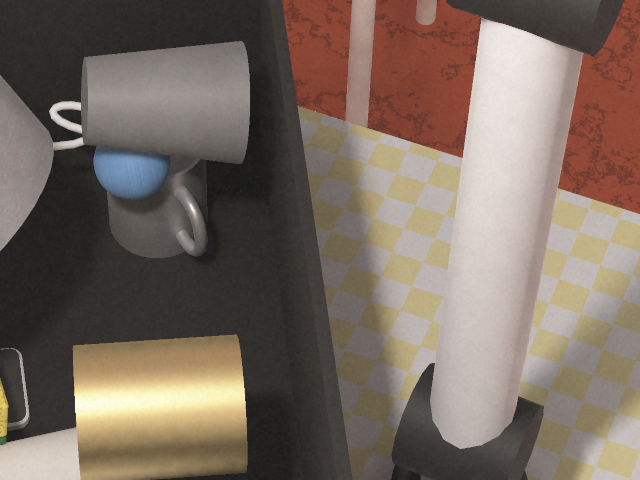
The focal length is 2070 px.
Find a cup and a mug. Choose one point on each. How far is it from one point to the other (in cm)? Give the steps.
Cup: pixel (169, 101), depth ≈ 145.4 cm
Mug: pixel (160, 408), depth ≈ 132.7 cm
Gap in the image plane ≈ 20.5 cm
Depth gap = 145.4 - 132.7 = 12.7 cm
Distance = √(gap in the image plane² + depth gap²) = √(20.5² + 12.7²) = 24.1 cm
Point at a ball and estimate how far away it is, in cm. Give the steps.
Location: (130, 172)
Edge pixels: (95, 170), (165, 179)
Size in the image = √((165 - 95)² + (179 - 170)²) = 71 px
Real size ≈ 5.2 cm
Distance from the camera = focal length · real size / size in the image = 2070 · 5.2 / 71 = 151.6 cm
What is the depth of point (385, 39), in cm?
292.0
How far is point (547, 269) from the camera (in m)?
1.64
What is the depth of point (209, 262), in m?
1.63
